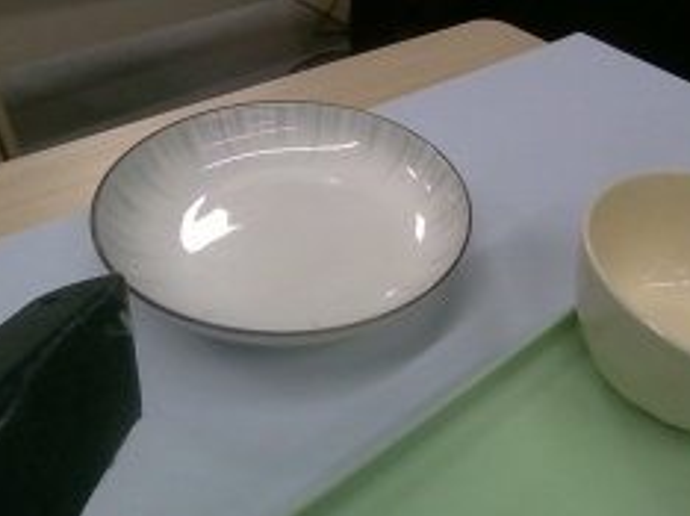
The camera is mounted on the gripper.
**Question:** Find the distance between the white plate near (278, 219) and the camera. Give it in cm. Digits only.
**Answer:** 33.6

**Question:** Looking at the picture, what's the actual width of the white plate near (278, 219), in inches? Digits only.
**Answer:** 6.9

